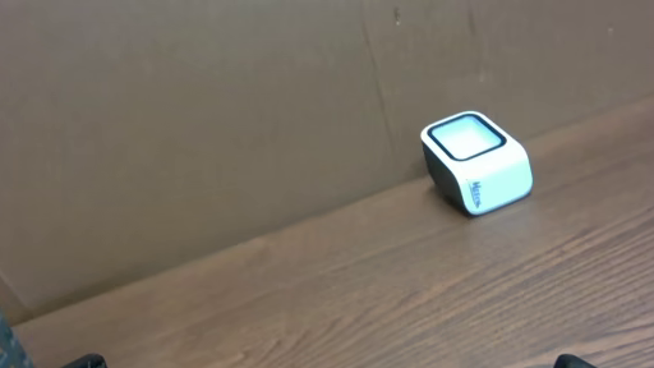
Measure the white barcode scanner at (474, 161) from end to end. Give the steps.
True size ≈ 10.9 cm
Opposite edges: (433, 179), (519, 143)
Apparent size = √((519 - 433)² + (179 - 143)²) = 93 px
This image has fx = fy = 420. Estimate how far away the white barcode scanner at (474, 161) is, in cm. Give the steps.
Depth = focal length · true size / apparent size = 420 · 10.9 / 93 = 49.2 cm
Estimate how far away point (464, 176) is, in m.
0.477
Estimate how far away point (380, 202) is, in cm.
61.5
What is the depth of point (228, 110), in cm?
58.3
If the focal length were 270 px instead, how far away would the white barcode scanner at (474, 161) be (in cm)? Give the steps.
Depth = focal length · true size / apparent size = 270 · 10.9 / 93 = 31.6 cm
